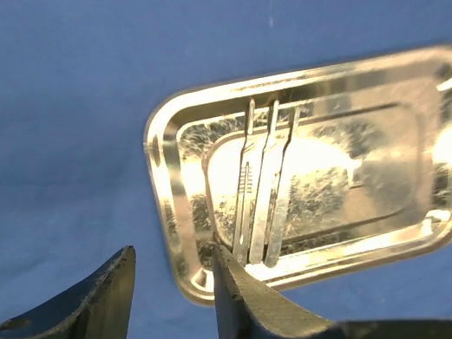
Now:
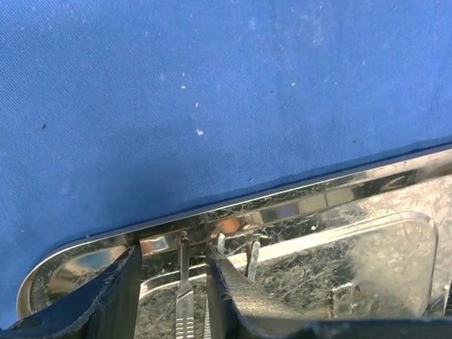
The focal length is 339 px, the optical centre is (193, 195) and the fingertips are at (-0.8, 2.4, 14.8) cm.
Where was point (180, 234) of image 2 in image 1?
[250, 98]
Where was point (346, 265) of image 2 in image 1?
[358, 140]
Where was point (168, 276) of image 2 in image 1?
[238, 134]
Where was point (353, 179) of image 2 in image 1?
[367, 66]
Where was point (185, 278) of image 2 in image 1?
[249, 136]
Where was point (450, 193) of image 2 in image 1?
[429, 92]
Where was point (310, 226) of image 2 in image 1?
[335, 104]
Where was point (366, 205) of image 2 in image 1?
[371, 93]
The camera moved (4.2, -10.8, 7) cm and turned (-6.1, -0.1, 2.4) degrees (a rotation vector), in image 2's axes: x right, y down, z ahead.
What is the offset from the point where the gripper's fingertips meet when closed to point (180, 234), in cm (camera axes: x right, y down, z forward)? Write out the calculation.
Match in image 1: (250, 98)
Lens distortion: small
Corrected for the turn = (250, 98) rotated by (6.1, 0.1, -2.4) degrees = (248, 55)
Parallax in y = 55 - 234 = -179 px
Pixels from centre = 55 - 195 = -140 px
Depth = (focal length * move down - pixels from centre * move ahead) / parallax = (339 * (-10.8) - (-140) * 7) / (-179) = (-3661.2 - (-980)) / (-179) = -2681.2 / (-179) = 15.0 cm
Right of the camera = (x - centre x) * depth / focal length = (180 - 193) * 15.0 / 339 = -0.6 cm
Down from the camera = (y - centre y) * depth / focal length = (234 - 195) * 15.0 / 339 = 1.7 cm
From the fingertips = (right, down, depth) - fingertips = (-0.6, 1.7, 15.0) - (-0.8, 2.4, 14.8) = (0.2, -0.7, 0.2) cm
Between the fingers? maybe
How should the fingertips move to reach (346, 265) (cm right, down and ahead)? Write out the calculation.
Match in image 1: (358, 140)
Lens distortion: small
Corrected for the turn = (358, 140) rotated by (6.1, 0.1, -2.4) degrees = (360, 95)
Parallax in y = 95 - 265 = -170 px
Pixels from centre = 95 - 195 = -100 px
Depth = (focal length * move down - pixels from centre * move ahead) / parallax = (339 * (-10.8) - (-100) * 7) / (-170) = (-3661.2 - (-700)) / (-170) = -2961.2 / (-170) = 17.4 cm
Right of the camera = (x - centre x) * depth / focal length = (346 - 193) * 17.4 / 339 = 7.9 cm
Down from the camera = (y - centre y) * depth / focal length = (265 - 195) * 17.4 / 339 = 3.6 cm
From the fingertips = (right, down, depth) - fingertips = (7.9, 3.6, 17.4) - (-0.8, 2.4, 14.8) = (8.7, 1.2, 2.6) cm
Between the fingers? no
